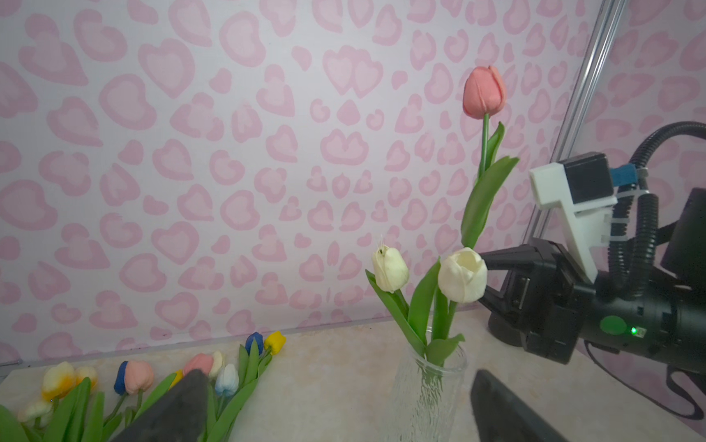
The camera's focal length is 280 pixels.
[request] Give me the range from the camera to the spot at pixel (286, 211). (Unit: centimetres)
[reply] 53.9 centimetres.
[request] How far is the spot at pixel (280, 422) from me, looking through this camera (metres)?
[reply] 0.400 metres.
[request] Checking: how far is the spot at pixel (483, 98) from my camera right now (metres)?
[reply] 0.260 metres.
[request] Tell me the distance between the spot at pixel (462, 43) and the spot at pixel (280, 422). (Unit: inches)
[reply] 28.8 inches.
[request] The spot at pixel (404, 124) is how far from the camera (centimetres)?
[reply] 59.1 centimetres.
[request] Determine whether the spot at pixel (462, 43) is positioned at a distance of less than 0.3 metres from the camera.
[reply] No.
